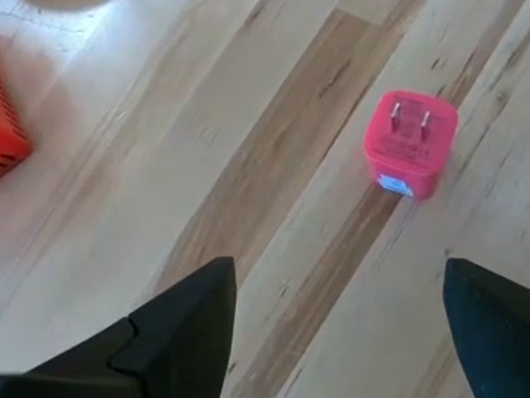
For alignment with the pink plug adapter at [409, 145], how much vertical motion in the tool frame does the gripper need (m)?
Answer:
up 0.011 m
For alignment with the pink plug adapter at [409, 145], is a left correction of the hand required? (Y/N)
Answer:
N
What is the depth value of the pink plug adapter at [409, 145] (m)?
Answer:
roughly 0.193 m
